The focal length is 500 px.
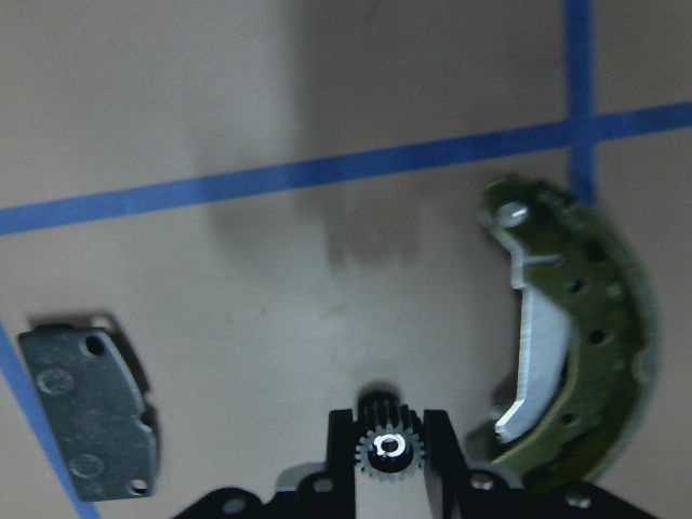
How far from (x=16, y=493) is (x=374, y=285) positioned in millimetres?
198

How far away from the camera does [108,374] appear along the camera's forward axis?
0.20m

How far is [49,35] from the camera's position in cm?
16.2

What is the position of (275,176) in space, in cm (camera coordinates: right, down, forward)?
(-2.7, -3.1, 18.4)

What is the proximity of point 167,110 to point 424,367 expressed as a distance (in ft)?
0.48

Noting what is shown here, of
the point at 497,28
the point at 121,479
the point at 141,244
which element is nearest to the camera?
the point at 497,28

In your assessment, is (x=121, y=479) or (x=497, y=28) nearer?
(x=497, y=28)

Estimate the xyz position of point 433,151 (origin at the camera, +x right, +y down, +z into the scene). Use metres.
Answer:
(0.031, -0.040, 0.184)

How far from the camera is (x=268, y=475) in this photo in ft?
0.79

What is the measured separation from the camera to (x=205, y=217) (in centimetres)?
18.9

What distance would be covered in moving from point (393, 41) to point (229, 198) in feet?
0.26

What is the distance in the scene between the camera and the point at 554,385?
213mm

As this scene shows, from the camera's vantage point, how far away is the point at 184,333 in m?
0.21

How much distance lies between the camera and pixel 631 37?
173 millimetres

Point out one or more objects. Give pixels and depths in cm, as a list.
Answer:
- small black bearing gear [385,442]: 14.4 cm

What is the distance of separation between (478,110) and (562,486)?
0.410ft

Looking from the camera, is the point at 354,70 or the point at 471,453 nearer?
the point at 354,70

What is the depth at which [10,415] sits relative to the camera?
219 mm
